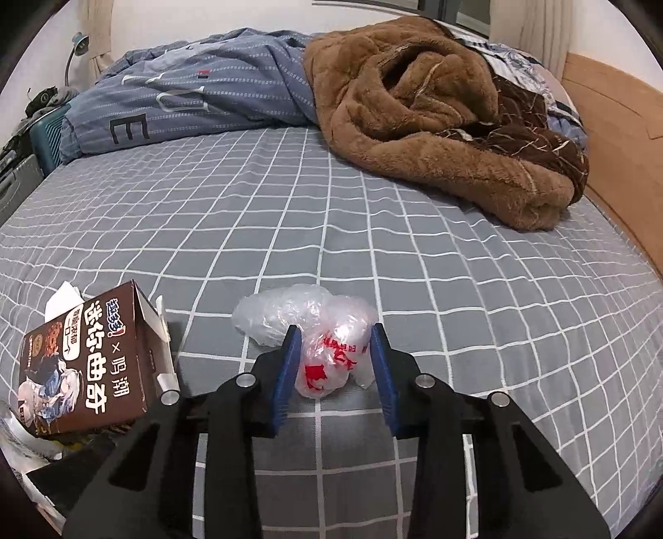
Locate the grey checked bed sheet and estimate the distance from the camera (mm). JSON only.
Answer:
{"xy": [372, 232], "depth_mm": 273}

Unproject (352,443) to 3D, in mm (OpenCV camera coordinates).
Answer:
(8, 102, 126)

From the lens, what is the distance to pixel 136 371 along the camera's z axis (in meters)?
0.093

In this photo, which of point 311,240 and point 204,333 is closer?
point 204,333

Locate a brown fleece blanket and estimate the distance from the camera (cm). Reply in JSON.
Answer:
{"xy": [434, 115], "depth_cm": 37.1}

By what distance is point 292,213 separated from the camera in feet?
0.943

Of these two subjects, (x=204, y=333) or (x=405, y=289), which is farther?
(x=405, y=289)

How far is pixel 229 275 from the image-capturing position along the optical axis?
0.682ft

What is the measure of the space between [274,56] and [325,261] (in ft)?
1.803

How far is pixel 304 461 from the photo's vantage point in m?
0.115

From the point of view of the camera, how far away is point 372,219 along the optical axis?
0.292 metres

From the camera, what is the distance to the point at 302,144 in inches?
18.74

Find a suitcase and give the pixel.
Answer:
[46,132]

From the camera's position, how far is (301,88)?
472 mm

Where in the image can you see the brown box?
(95, 360)

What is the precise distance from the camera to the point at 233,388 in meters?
0.071

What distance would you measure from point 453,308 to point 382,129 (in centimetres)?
32.9

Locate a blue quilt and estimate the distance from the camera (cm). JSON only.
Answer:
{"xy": [186, 95], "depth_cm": 42.9}

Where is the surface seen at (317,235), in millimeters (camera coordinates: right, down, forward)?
(-21, -35, 258)

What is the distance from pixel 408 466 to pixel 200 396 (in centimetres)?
12.5

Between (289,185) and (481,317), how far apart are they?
293mm

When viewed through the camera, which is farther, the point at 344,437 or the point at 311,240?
the point at 311,240
